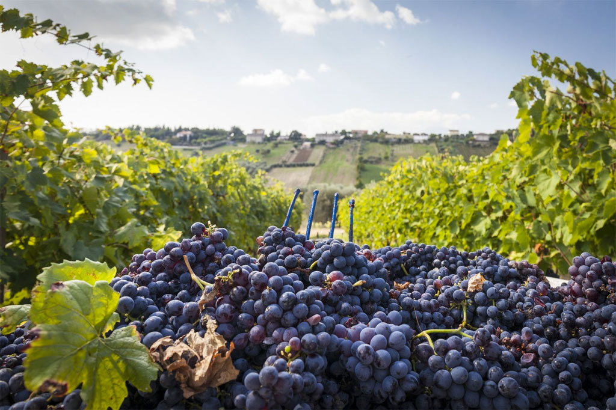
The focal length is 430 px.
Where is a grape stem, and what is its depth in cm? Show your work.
Location: (439, 330)
Edge pixels: (412, 337), (471, 336)
Span in the image = √((471 - 412)² + (337 - 336)²) = 59 px
Actual span ≈ 5.8 cm
Distance = focal length × actual span / span in the image = 430 × 5.8 / 59 = 42.3 cm
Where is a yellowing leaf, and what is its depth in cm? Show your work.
Location: (68, 275)
Edge pixels: (32, 291), (114, 266)
Span in the image = √((114 - 32)² + (291 - 266)²) = 86 px
Actual span ≈ 8.5 cm
Distance = focal length × actual span / span in the image = 430 × 8.5 / 86 = 42.5 cm
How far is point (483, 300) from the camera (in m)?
0.494
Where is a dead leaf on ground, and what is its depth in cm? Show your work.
Location: (197, 359)
Edge pixels: (150, 351), (238, 370)
Span in the image = √((238 - 150)² + (370 - 351)²) = 90 px
Actual span ≈ 7.5 cm
Distance = focal length × actual span / span in the image = 430 × 7.5 / 90 = 35.8 cm
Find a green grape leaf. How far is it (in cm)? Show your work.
Location: (85, 347)
Edge pixels: (45, 293), (126, 394)
Span in the image = √((126 - 45)² + (394 - 293)²) = 129 px
Actual span ≈ 10.7 cm
Distance = focal length × actual span / span in the image = 430 × 10.7 / 129 = 35.7 cm
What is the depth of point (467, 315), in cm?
48.7
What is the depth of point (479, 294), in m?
0.495
